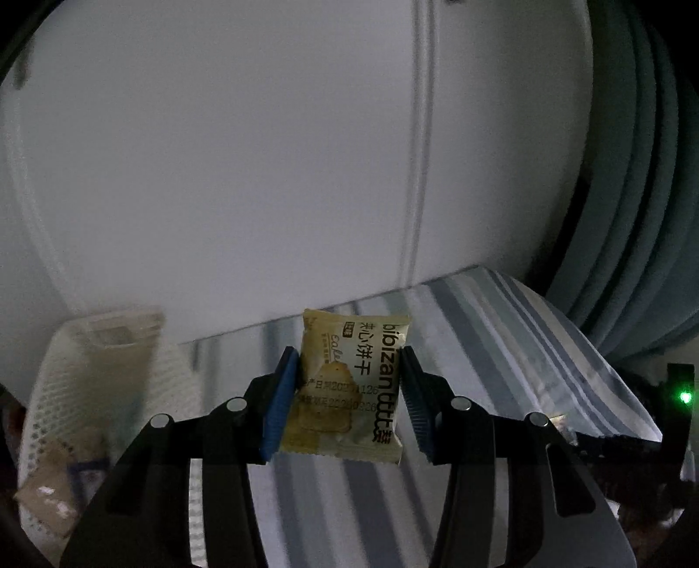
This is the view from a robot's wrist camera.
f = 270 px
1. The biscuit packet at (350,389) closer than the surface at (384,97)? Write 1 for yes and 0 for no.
1
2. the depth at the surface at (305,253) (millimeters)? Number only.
299
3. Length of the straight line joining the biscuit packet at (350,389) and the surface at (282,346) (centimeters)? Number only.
23.1
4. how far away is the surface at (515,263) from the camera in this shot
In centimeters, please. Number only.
48.1
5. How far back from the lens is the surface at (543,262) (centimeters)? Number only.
54.2
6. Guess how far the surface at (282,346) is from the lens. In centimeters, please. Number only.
31.8
